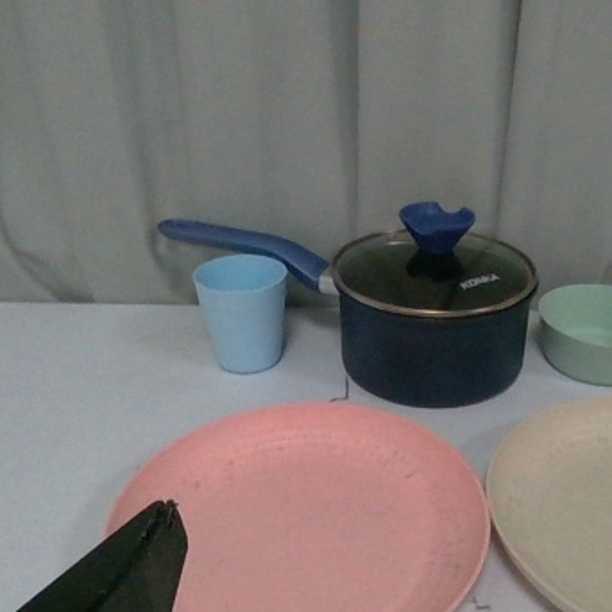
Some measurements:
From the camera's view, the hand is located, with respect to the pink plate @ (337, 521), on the right.
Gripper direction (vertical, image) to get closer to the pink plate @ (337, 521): down.
